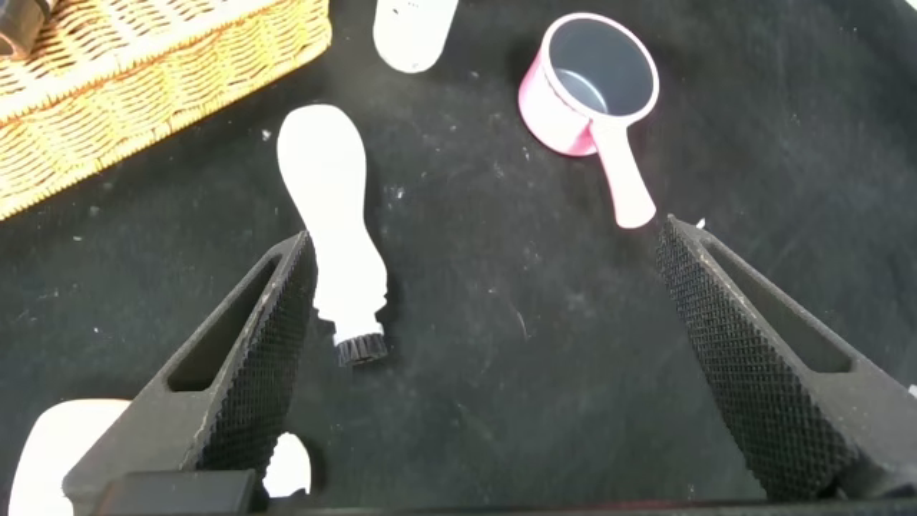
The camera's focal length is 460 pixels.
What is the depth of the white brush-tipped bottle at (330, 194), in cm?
25.9
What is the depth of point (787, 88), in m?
0.437
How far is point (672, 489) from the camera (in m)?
0.280
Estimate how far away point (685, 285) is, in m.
0.105
